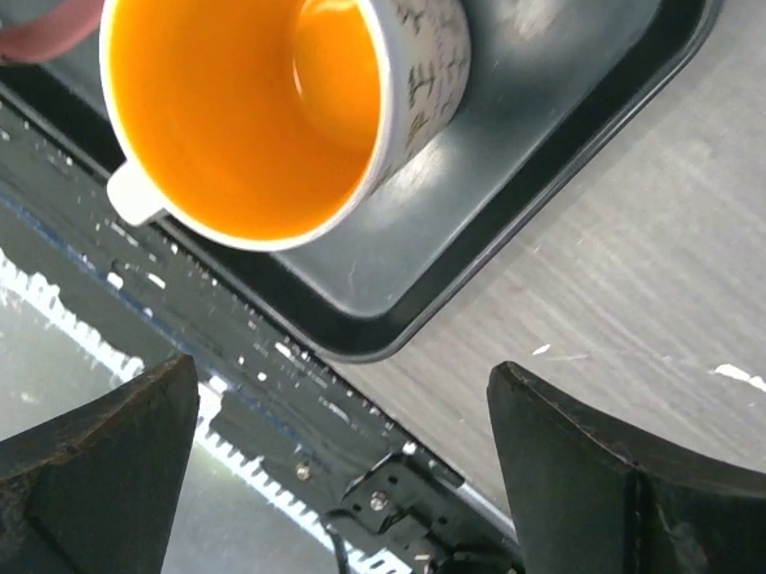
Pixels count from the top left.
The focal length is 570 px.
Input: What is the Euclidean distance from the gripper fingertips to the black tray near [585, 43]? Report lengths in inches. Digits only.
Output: 6
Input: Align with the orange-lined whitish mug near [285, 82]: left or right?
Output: left
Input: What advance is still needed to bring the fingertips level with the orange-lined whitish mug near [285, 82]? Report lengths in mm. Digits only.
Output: 140
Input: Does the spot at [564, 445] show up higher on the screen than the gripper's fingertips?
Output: no
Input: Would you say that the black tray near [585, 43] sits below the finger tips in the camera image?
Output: no
